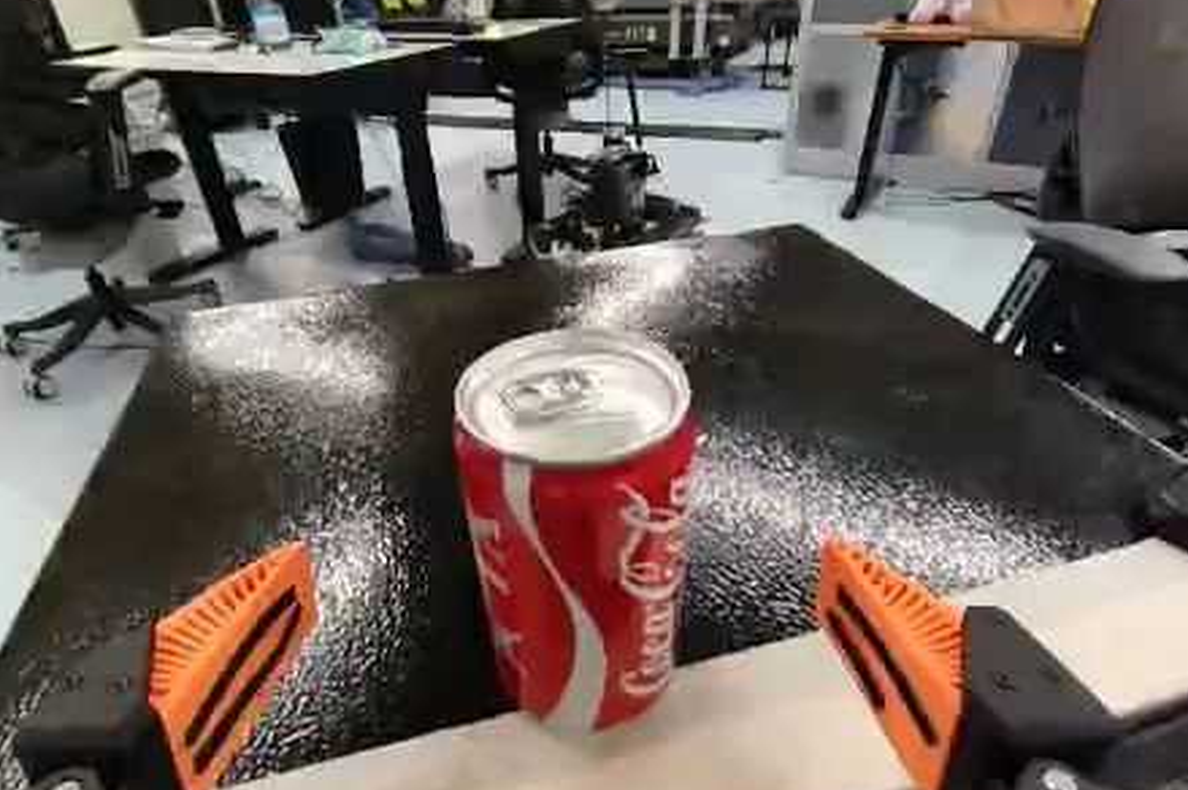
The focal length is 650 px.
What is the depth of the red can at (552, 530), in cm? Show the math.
Actual span ≈ 5.0 cm
Endpoints: (472, 530), (683, 530)
Span in pixels = 683 − 472 = 211 px
Depth = focal length × actual span / span in pixels = 650 × 5.0 / 211 = 15.4 cm
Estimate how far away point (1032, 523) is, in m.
0.25
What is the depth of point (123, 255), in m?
2.61
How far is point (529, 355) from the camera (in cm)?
16.2
